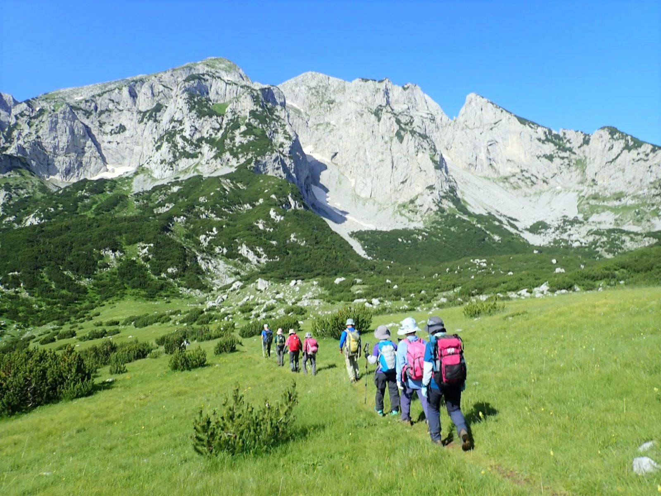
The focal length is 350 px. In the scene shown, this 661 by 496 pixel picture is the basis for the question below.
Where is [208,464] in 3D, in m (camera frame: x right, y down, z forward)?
(-2.55, 4.53, 7.30)

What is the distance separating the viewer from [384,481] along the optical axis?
584 cm

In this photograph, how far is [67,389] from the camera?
17.3 meters

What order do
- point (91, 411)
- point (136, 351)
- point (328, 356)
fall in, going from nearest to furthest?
1. point (91, 411)
2. point (328, 356)
3. point (136, 351)

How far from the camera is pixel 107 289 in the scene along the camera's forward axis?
79.1 metres

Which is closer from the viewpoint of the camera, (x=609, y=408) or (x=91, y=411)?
(x=609, y=408)

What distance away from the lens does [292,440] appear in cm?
838

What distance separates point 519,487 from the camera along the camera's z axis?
529 centimetres

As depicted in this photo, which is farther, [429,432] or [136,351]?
[136,351]

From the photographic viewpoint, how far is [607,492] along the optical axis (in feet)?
16.0

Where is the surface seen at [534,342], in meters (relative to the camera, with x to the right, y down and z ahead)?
(8.18, 3.78, 13.99)

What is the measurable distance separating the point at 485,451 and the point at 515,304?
921 inches

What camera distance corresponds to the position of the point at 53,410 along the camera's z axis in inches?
611

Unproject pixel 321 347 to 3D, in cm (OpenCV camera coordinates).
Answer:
(-59, 659, 2306)

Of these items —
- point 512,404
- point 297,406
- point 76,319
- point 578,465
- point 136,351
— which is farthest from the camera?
point 76,319

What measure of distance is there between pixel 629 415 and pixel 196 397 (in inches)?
560

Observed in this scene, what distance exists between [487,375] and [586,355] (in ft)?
9.88

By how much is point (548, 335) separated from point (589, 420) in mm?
8589

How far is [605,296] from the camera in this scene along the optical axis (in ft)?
70.5

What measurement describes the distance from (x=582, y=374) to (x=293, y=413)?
807cm

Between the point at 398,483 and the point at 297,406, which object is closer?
the point at 398,483

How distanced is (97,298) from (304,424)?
8089cm

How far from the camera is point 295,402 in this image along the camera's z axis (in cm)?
848
